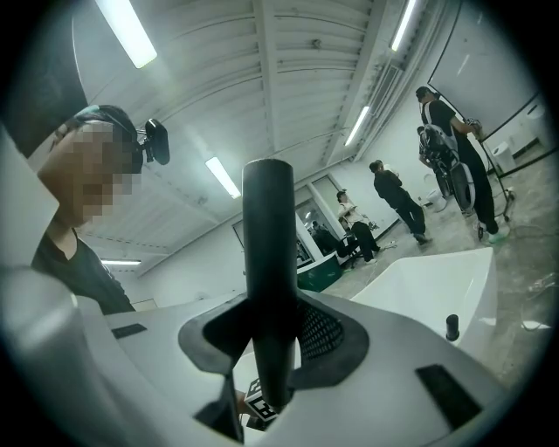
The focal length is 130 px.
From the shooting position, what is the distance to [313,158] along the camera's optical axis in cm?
317.0

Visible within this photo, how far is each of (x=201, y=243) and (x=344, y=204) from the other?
364.7 centimetres

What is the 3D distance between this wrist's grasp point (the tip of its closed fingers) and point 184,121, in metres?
1.841

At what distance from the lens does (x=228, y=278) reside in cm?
310.8

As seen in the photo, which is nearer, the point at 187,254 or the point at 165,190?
the point at 165,190

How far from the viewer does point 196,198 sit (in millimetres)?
2235

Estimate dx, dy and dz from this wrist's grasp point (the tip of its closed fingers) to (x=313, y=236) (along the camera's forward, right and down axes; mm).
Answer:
(3377, 945, 254)

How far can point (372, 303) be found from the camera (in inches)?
27.49

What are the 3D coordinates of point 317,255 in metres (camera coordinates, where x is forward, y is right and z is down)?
(3.311, 1.019, 0.798)

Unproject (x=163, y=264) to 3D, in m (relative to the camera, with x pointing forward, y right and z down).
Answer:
(3.109, -3.415, 1.199)

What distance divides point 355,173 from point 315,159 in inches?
58.20

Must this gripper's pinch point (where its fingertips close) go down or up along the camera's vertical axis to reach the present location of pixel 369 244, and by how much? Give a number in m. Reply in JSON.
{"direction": "down", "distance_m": 0.324}

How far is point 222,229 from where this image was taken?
341.0 cm

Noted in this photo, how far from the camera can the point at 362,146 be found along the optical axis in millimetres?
3130

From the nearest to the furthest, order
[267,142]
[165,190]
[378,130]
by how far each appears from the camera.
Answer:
[165,190] → [267,142] → [378,130]

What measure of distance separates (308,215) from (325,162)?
1594 millimetres

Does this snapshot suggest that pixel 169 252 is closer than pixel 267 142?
No

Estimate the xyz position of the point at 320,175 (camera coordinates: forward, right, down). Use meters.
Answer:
(3.714, 1.249, -1.466)

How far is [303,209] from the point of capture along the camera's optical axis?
3684mm

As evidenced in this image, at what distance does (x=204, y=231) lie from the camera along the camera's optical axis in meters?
3.223

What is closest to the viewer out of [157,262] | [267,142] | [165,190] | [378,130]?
[165,190]

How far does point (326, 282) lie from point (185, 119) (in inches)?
134.73

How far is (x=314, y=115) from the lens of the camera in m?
1.898

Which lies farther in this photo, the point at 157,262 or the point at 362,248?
the point at 157,262

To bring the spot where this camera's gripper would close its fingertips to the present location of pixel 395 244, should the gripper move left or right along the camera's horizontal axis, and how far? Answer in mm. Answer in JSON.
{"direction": "right", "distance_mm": 2387}

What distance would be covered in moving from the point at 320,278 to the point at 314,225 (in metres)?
1.523

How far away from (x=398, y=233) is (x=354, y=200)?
4.885 ft
